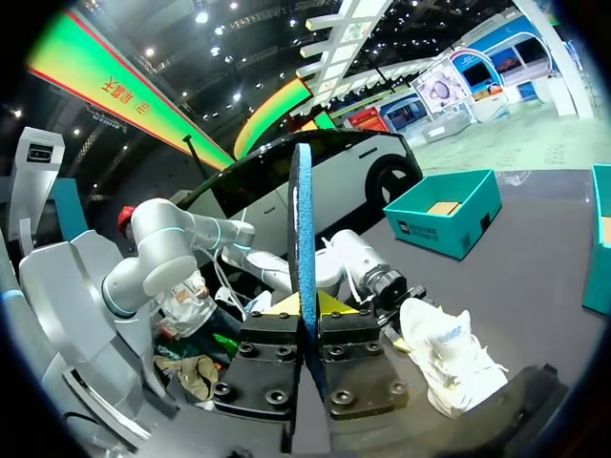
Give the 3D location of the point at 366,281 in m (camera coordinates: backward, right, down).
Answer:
(-0.438, 0.129, 0.140)

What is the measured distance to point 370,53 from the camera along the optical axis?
5483 mm

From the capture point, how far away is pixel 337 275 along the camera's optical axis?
19.07 inches

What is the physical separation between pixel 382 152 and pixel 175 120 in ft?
19.71

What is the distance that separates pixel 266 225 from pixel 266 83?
18.357 ft

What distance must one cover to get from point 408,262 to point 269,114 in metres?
6.49

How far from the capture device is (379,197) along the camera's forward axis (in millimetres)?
2841

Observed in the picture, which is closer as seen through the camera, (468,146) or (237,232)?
(237,232)

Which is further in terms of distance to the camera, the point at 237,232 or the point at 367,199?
the point at 367,199

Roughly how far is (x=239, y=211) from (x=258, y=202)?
0.30 metres

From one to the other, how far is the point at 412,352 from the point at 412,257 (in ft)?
1.26

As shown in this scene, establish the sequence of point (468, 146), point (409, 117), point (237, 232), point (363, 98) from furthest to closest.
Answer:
point (363, 98) → point (409, 117) → point (468, 146) → point (237, 232)

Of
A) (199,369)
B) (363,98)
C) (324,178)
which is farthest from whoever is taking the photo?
(363,98)

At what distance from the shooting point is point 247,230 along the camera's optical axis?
0.72m

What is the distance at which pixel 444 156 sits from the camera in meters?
3.69

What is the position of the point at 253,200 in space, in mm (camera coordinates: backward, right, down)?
(-2624, -754, -257)

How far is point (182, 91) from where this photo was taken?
4048mm

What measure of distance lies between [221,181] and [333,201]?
158.0 centimetres

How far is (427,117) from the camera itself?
564.0 centimetres

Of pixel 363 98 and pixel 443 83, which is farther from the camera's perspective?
pixel 363 98

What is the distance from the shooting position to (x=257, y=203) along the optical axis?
2.56 metres

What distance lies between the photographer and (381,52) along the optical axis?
17.552 feet

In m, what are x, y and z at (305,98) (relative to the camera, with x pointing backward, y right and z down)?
(-5.866, -0.167, -4.026)
